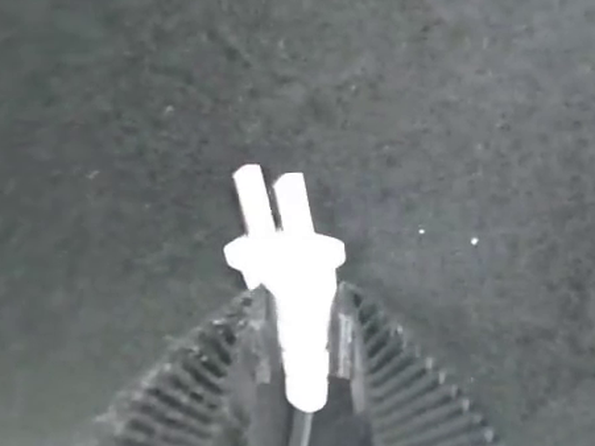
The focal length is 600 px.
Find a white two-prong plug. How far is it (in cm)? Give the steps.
Position in the image: (293, 259)
Edges: (246, 165), (328, 351)
Apparent span = √((328 − 246)² + (351 − 165)²) = 203 px
Real span ≈ 4.2 cm
Depth = focal length × real span / apparent span = 600 × 4.2 / 203 = 12.4 cm
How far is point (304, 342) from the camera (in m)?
0.12
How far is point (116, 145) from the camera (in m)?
0.12
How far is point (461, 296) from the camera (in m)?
0.13
